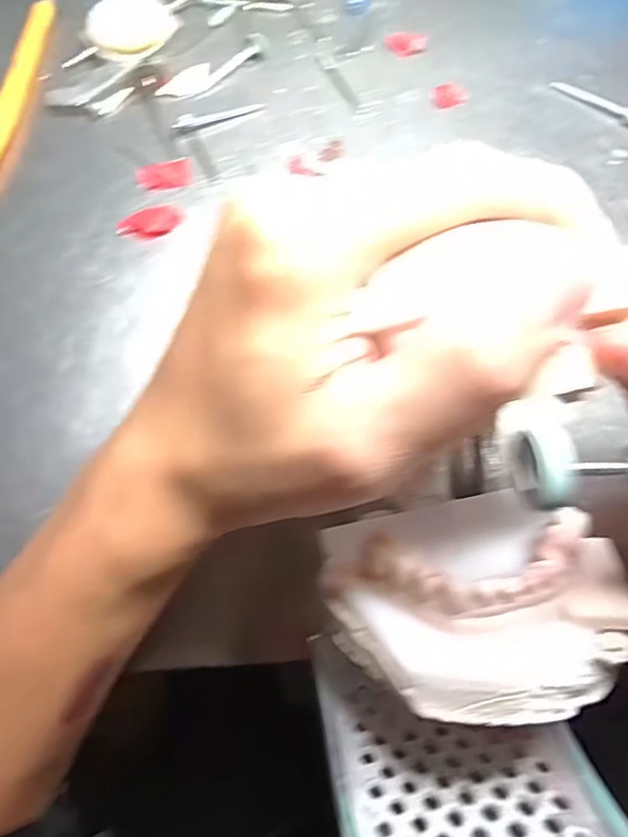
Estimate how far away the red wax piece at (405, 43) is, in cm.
28.7
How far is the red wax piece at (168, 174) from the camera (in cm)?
26.1
